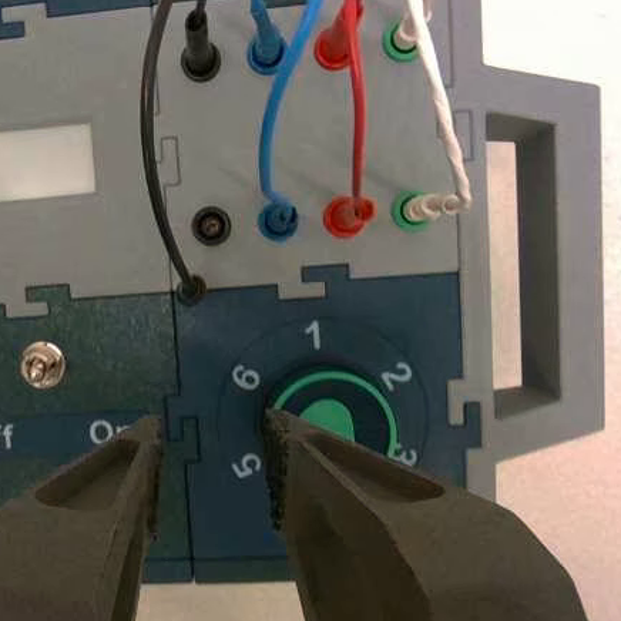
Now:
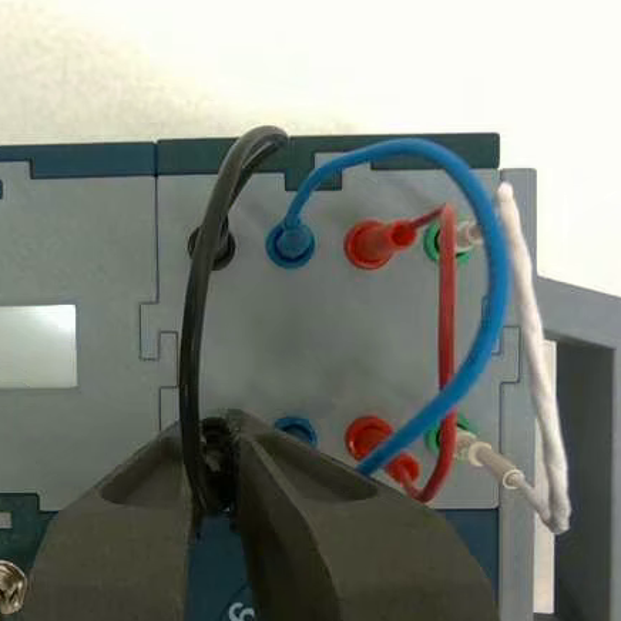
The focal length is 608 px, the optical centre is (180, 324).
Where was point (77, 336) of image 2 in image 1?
[93, 150]
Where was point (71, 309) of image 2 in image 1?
[87, 127]
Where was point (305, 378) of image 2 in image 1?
[286, 169]
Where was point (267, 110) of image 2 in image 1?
out of view
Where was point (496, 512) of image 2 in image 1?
[457, 275]
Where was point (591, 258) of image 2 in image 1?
hidden
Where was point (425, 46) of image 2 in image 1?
out of view
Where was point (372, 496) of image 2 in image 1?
on the gripper
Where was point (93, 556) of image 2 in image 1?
on the gripper
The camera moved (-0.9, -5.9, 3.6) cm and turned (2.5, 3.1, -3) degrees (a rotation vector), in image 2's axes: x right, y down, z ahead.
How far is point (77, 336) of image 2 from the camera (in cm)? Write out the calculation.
Match in image 1: (93, 150)
Lens distortion: small
Without the rotation = (93, 150) rotated by (-2.5, -3.1, 3) degrees = (69, 172)
Parallax in y = 172 - 336 = -164 px
Pixels from centre = 172 - 324 = -152 px
Depth = (focal length * move down - pixels from centre * move ahead) / parallax = (608 * (-5.9) - (-152) * 3.6) / (-164) = (-3587.2 - (-547.2)) / (-164) = -3040 / (-164) = 18.5 cm
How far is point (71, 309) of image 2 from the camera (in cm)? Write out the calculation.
Match in image 1: (87, 127)
Lens distortion: small
Without the rotation = (87, 127) rotated by (-2.5, -3.1, 3) degrees = (64, 149)
Parallax in y = 149 - 309 = -160 px
Pixels from centre = 149 - 324 = -175 px
Depth = (focal length * move down - pixels from centre * move ahead) / parallax = (608 * (-5.9) - (-175) * 3.6) / (-160) = (-3587.2 - (-630)) / (-160) = -2957.2 / (-160) = 18.5 cm
